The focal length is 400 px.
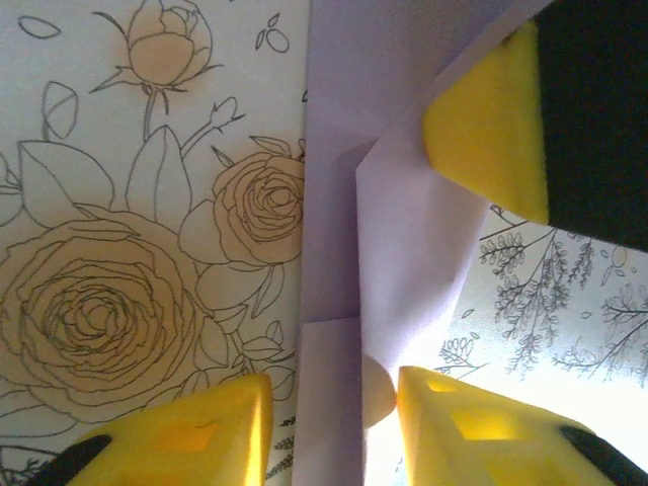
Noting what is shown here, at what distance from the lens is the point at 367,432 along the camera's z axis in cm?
10.6

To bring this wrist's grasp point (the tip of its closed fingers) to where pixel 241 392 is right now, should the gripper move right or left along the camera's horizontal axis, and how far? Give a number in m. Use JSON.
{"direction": "left", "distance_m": 0.019}

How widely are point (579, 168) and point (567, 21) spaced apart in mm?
24

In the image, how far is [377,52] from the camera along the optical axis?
101 mm

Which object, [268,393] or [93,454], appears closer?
[93,454]

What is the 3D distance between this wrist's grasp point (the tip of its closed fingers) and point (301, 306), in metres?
0.021

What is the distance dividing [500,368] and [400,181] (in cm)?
7.2

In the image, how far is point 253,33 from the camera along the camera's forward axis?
0.287ft

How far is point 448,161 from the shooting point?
0.312 ft

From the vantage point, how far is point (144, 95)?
3.12 inches

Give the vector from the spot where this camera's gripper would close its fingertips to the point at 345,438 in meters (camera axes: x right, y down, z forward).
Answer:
(0.003, 0.018, 0.011)

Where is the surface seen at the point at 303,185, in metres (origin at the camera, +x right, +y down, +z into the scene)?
(-0.006, -0.014, 0.095)

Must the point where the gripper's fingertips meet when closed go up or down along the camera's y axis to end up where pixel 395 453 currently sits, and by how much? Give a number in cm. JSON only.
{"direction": "down", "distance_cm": 2.5}

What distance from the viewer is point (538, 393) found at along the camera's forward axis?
13.6 cm

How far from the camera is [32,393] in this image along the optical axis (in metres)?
0.075

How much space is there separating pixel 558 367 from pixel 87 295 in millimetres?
148

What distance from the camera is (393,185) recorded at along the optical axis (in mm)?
102

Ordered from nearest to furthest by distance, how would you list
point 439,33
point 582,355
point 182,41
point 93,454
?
1. point 93,454
2. point 182,41
3. point 439,33
4. point 582,355

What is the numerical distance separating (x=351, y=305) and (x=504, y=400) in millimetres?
42

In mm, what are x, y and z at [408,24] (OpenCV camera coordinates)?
(22, -58, 104)

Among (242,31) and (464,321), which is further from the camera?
(464,321)

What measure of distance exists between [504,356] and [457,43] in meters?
0.098

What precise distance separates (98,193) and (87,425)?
0.154ft

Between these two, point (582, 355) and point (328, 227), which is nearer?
point (328, 227)

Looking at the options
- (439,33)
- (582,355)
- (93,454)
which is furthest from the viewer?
(582,355)

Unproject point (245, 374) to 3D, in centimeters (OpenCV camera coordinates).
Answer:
(-1.9, 3.1, 9.2)

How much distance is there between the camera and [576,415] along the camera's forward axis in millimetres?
147
